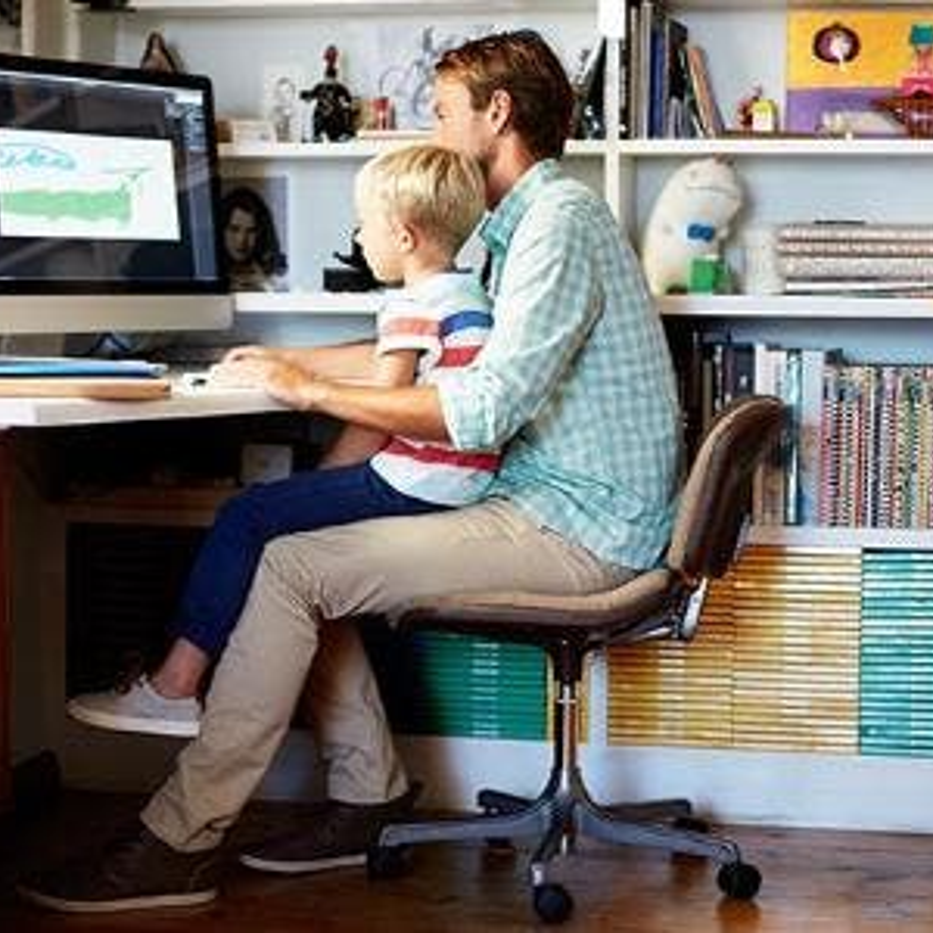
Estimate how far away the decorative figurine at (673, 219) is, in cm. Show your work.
Endpoints: (722, 159), (655, 294)
True size ≈ 26.7 cm
Size in the image = √((722 - 655)² + (294 - 159)²) = 151 px
Focal length ≈ 2320 px
Depth = focal length · true size / size in the image = 2320 · 26.7 / 151 = 410.2 cm
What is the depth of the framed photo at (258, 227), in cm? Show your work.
Endpoints: (244, 177), (260, 291)
True size ≈ 21.7 cm
Size in the image = √((260 - 244)² + (291 - 177)²) = 115 px
Depth = focal length · true size / size in the image = 2320 · 21.7 / 115 = 437.8 cm
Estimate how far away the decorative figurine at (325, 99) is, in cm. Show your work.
Endpoints: (325, 48), (351, 138)
True size ≈ 17.2 cm
Size in the image = √((351 - 325)² + (138 - 48)²) = 94 px
Depth = focal length · true size / size in the image = 2320 · 17.2 / 94 = 424.5 cm
